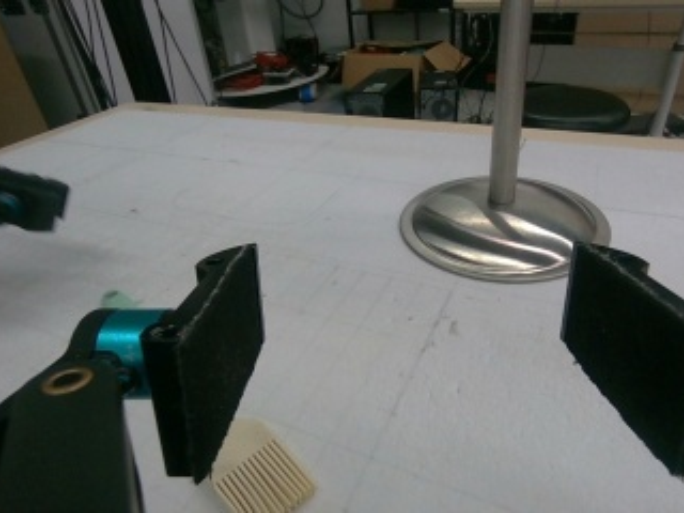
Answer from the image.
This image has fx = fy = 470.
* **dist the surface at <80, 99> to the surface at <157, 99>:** 0.83 m.
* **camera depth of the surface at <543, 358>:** 0.22 m.
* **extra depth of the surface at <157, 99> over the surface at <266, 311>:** 1.22 m.
